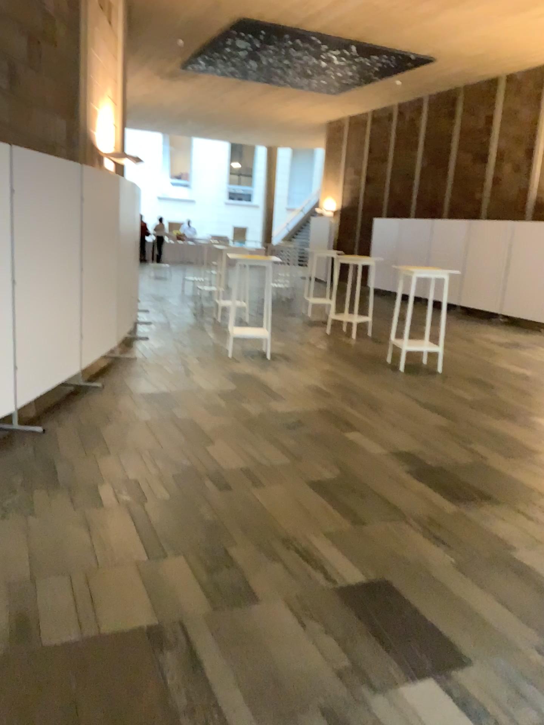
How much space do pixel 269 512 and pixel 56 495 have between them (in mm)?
1183

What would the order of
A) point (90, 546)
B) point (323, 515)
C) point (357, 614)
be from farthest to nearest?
1. point (323, 515)
2. point (90, 546)
3. point (357, 614)

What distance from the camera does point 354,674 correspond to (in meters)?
2.15

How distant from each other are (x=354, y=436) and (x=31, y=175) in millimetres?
3017

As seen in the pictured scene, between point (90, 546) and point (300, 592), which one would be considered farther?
point (90, 546)

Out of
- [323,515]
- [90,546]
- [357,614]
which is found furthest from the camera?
[323,515]

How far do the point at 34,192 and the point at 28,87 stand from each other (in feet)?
3.24

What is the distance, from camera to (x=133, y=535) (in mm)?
2979

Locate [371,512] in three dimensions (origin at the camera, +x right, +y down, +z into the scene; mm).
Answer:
(555, 863, 3420)

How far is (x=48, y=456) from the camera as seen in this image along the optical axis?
12.8 feet

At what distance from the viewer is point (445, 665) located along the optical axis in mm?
2217

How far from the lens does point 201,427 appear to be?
182 inches

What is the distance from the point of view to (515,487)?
3875 mm

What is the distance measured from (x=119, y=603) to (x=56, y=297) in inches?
116

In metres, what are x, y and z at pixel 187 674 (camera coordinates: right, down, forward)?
(-0.30, 1.09, 2.09)

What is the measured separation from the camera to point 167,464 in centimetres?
390

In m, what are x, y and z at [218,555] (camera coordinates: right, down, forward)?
(-0.26, 0.92, 2.87)

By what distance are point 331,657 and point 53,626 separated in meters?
1.05

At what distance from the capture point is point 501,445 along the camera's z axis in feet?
15.2

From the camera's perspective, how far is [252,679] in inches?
82.6

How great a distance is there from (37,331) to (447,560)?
3.25 m

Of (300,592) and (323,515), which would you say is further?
(323,515)
